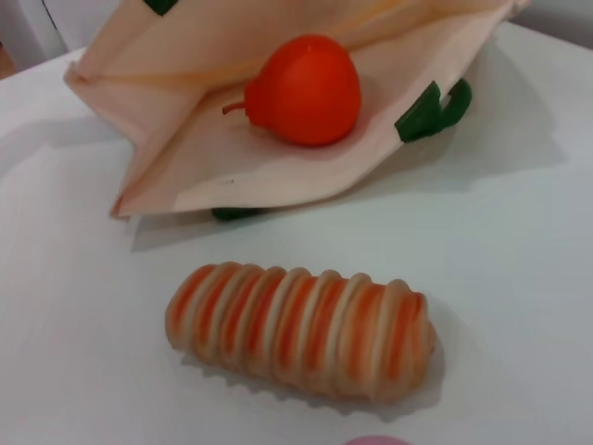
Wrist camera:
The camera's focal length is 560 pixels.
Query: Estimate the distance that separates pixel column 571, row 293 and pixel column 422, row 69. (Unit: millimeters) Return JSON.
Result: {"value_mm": 181}
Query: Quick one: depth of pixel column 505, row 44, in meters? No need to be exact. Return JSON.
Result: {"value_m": 0.51}
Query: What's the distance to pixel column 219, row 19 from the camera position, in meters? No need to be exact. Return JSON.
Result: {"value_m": 0.40}
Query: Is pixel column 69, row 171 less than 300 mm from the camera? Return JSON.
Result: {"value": false}
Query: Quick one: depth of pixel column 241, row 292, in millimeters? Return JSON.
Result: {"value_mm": 285}
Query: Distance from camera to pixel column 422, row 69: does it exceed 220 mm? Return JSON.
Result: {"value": true}
